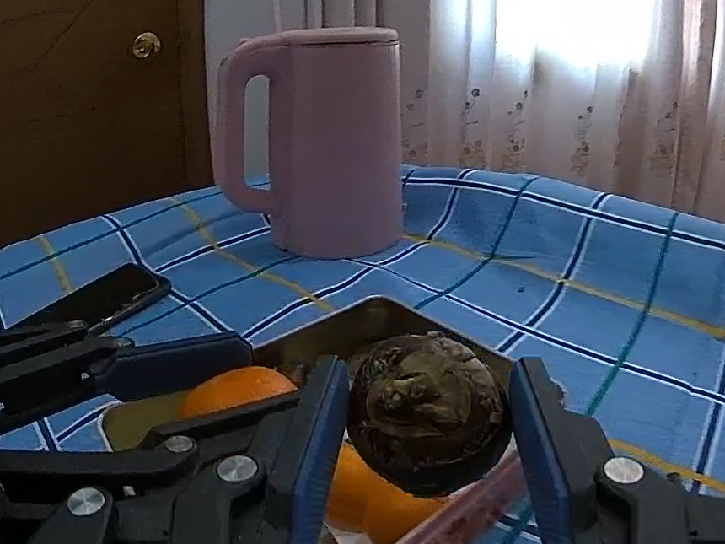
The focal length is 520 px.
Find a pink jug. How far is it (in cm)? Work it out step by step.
Position in the image: (332, 198)
Opposite edges: (213, 144), (399, 141)
Size in pixels = sqrt((399 - 213)^2 + (144 - 141)^2) = 186 px
Real size ≈ 17.7 cm
Depth = focal length * real size / size in pixels = 520 * 17.7 / 186 = 49.5 cm
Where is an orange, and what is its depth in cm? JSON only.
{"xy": [243, 385], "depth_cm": 15.7}
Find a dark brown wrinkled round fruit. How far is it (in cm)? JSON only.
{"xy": [430, 422], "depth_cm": 10.8}
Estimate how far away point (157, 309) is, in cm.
38.9
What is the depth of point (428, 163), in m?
1.171
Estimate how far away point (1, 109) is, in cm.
77.7
